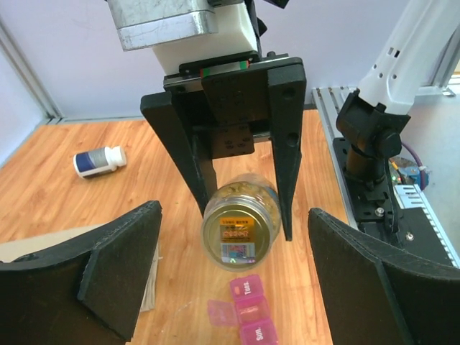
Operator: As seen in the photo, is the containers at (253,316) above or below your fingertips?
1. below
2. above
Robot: 1
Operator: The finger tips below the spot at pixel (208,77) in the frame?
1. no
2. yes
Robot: 2
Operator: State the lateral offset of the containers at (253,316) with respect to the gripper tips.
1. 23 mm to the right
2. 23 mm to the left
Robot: 1
